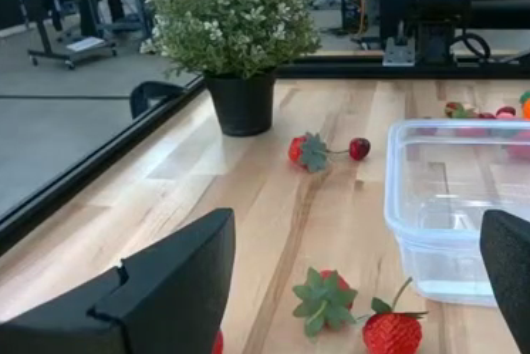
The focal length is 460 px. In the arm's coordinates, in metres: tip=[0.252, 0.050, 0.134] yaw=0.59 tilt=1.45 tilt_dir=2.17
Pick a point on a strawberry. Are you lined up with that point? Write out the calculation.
Strawberry: pixel (391, 333)
Going straight down, the gripper lands: below the image
Gap right in the image ≈ 0.022 m
Gap up in the image ≈ 0.092 m
Image right, in the arm's axes = (cos(yaw), sin(yaw)) = (cos(0.59), sin(0.59)) = (0.831, 0.556)
Image up, in the arm's axes = (-sin(yaw), cos(yaw)) = (-0.556, 0.831)
Move = gap right * image right + gap up * image up = 0.022 * (0.831, 0.556) + 0.092 * (-0.556, 0.831) = (-0.033, 0.089) m
Target = tip + move = (0.252, 0.050) + (-0.033, 0.089) = (0.219, 0.139) m
Length of the move = sqrt((-0.033)^2 + 0.089^2) = 0.095 m
Lined up (within 0.02 m)? 0.095 >= 0.02, so no
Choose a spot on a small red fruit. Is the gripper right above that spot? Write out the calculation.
Small red fruit: pixel (360, 145)
Going straight down, the gripper lands: below the image
Gap right in the image ≈ 0.023 m
Gap up in the image ≈ 0.338 m
Image right, in the arm's axes = (cos(yaw), sin(yaw)) = (cos(0.59), sin(0.59)) = (0.831, 0.556)
Image up, in the arm's axes = (-sin(yaw), cos(yaw)) = (-0.556, 0.831)
Move = gap right * image right + gap up * image up = 0.023 * (0.831, 0.556) + 0.338 * (-0.556, 0.831) = (-0.169, 0.294) m
Target = tip + move = (0.252, 0.050) + (-0.169, 0.294) = (0.083, 0.344) m
Length of the move = sqrt((-0.169)^2 + 0.294^2) = 0.339 m
Lined up (within 0.02 m)? 0.339 >= 0.02, so no
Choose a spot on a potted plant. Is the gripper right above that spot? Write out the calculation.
Potted plant: pixel (233, 29)
Going straight down, the gripper lands: below the image
Gap right in the image ≈ -0.100 m
Gap up in the image ≈ 0.382 m
Image right, in the arm's axes = (cos(yaw), sin(yaw)) = (cos(0.59), sin(0.59)) = (0.831, 0.556)
Image up, in the arm's axes = (-sin(yaw), cos(yaw)) = (-0.556, 0.831)
Move = gap right * image right + gap up * image up = -0.100 * (0.831, 0.556) + 0.382 * (-0.556, 0.831) = (-0.295, 0.262) m
Target = tip + move = (0.252, 0.050) + (-0.295, 0.262) = (-0.043, 0.312) m
Length of the move = sqrt((-0.295)^2 + 0.262^2) = 0.395 m
Lined up (within 0.02 m)? 0.395 >= 0.02, so no
